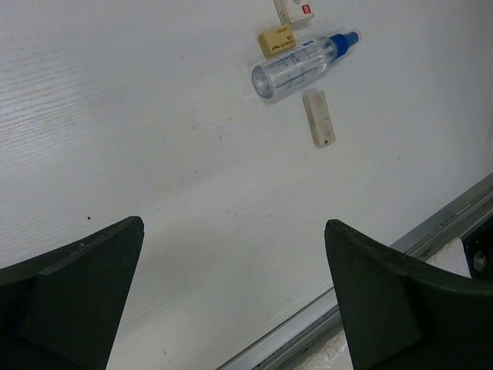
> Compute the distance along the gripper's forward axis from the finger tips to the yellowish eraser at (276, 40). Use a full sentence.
The approach depth from the fingertips to the yellowish eraser at (276, 40) is about 0.206 meters.
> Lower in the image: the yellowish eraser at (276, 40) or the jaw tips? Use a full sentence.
The jaw tips are lower in the image.
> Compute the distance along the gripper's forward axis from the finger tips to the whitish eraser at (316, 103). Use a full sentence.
The approach depth from the fingertips to the whitish eraser at (316, 103) is about 0.178 meters.
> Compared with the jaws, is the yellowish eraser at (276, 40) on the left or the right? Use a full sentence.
To bring the tool in line with the yellowish eraser at (276, 40), nudge it right.
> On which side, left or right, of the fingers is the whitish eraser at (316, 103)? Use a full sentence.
To bring the tool in line with the whitish eraser at (316, 103), nudge it right.
